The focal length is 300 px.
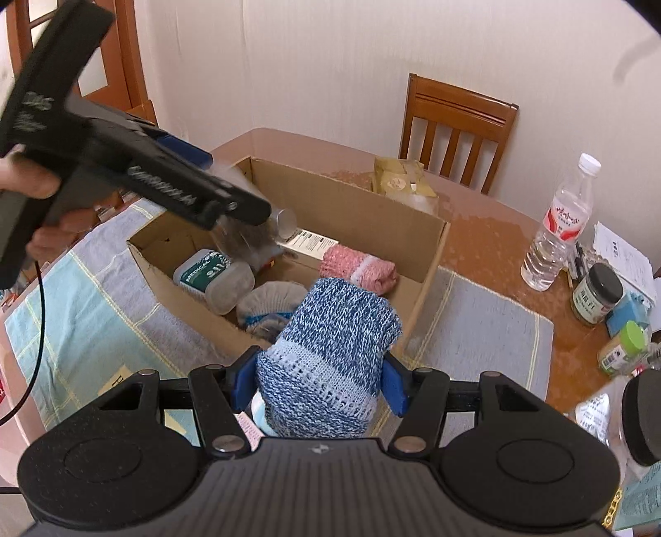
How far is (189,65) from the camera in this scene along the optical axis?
4.104 feet

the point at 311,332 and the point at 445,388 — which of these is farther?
the point at 311,332

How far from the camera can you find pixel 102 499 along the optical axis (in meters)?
0.032

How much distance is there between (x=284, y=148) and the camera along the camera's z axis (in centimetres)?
61.9

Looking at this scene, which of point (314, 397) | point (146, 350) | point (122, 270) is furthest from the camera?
point (122, 270)

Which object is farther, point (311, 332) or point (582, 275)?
point (582, 275)

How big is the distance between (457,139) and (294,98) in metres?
0.688

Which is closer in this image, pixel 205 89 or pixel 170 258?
pixel 170 258

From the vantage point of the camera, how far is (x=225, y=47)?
108.1cm

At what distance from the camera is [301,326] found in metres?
0.125

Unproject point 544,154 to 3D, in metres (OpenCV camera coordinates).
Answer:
(0.763, -0.437, 0.769)

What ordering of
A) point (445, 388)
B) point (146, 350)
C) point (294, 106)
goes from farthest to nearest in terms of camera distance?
point (294, 106) → point (146, 350) → point (445, 388)

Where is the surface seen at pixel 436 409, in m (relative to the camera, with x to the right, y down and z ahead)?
(0.030, 0.033, 0.070)

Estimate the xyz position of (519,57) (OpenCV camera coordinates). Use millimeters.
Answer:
(609, -691, 593)

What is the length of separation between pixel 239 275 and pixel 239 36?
1.317 metres

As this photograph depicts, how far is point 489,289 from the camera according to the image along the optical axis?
0.381 meters

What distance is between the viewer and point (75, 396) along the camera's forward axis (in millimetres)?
256

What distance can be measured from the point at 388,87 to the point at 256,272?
917mm

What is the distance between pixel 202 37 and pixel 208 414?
5.623 ft

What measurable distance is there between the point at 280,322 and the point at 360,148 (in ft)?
3.366

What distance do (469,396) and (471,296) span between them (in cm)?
32.4

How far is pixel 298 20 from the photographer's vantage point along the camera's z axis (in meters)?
0.833

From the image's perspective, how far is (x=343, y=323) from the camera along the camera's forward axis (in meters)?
0.126
